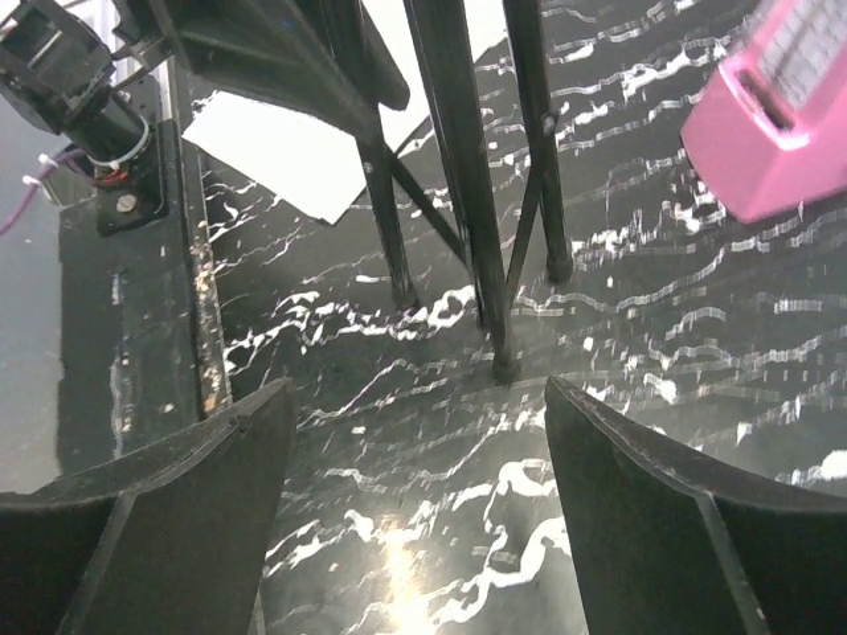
After trading the spots of the tripod leg at pixel (524, 27) and the pink metronome at pixel (765, 128), which way would the pink metronome at pixel (765, 128) have moved in the picture, right or left?
left
A person facing toward the camera: which side of the pink metronome at pixel (765, 128) is the tripod leg at pixel (524, 27) on for them, left or right?
right
Suppose the pink metronome at pixel (765, 128) and the tripod leg at pixel (524, 27) were shifted, keeping their distances from the camera, so it looked straight through both. Which would be in front, the tripod leg at pixel (524, 27) or the pink metronome at pixel (765, 128)?
the tripod leg
